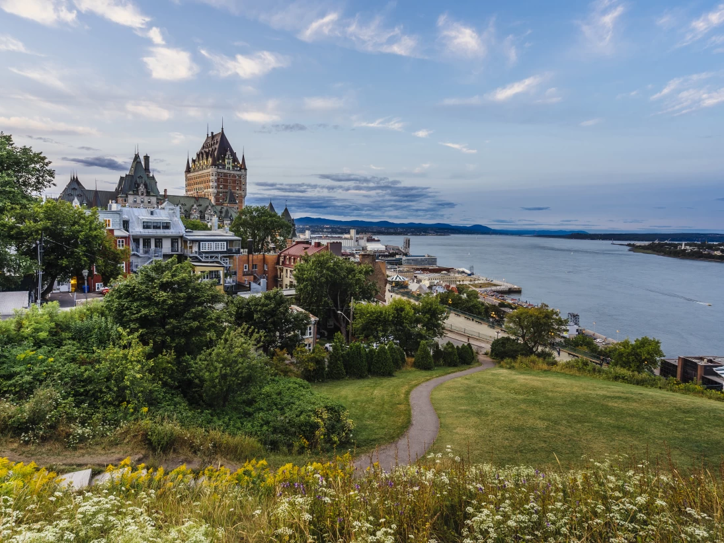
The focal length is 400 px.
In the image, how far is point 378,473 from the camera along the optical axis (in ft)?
17.5

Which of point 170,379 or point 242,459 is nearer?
point 242,459

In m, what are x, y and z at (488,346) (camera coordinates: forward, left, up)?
(41.66, -13.20, -7.79)

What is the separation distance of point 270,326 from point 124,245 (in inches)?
811

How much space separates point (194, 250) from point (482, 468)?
40733 millimetres

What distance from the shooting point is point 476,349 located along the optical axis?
1483 inches

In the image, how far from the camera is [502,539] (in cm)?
377

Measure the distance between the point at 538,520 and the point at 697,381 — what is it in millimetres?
35952

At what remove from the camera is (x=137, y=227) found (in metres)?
37.5

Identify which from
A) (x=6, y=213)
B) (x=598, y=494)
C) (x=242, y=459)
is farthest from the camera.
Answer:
(x=6, y=213)

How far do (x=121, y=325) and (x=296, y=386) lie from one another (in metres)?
6.79

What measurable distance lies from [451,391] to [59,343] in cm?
1639

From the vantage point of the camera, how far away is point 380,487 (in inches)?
190

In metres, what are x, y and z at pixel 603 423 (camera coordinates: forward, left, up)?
(14.58, -8.80, -5.53)

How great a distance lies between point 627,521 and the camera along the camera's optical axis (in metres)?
3.90

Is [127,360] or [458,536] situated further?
[127,360]

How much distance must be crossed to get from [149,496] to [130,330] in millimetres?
9822

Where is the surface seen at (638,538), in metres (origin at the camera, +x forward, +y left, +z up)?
(3.61, -2.48, -2.40)

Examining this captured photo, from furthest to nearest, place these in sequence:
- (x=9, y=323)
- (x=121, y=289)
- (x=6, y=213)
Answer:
(x=6, y=213)
(x=121, y=289)
(x=9, y=323)

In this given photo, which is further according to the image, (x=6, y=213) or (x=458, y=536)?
(x=6, y=213)

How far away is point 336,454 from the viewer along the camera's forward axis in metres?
11.8

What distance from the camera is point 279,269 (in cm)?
4825

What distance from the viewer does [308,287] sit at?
33048mm
